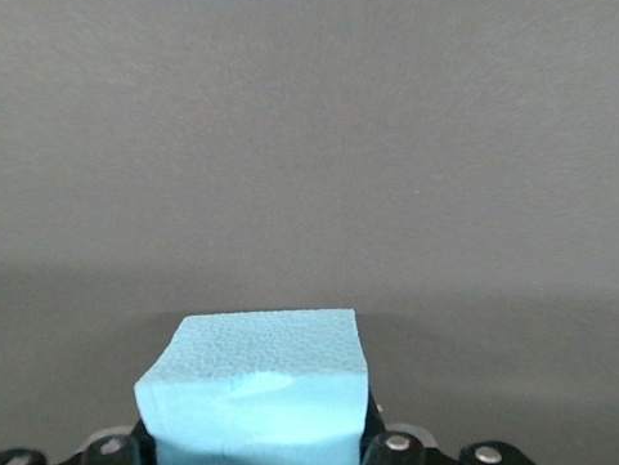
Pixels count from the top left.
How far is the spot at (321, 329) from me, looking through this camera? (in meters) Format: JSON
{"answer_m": 0.159}
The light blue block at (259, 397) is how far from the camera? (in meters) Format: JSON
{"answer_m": 0.127}
